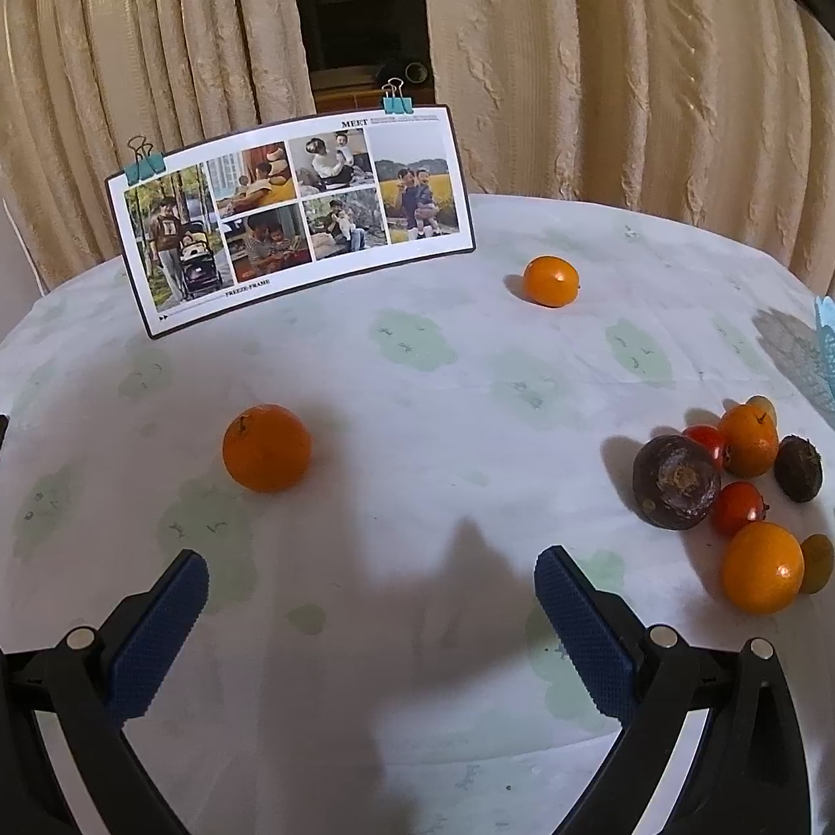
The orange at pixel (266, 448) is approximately 3.8 centimeters in width.
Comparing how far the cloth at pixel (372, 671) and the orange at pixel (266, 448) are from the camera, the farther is the orange.
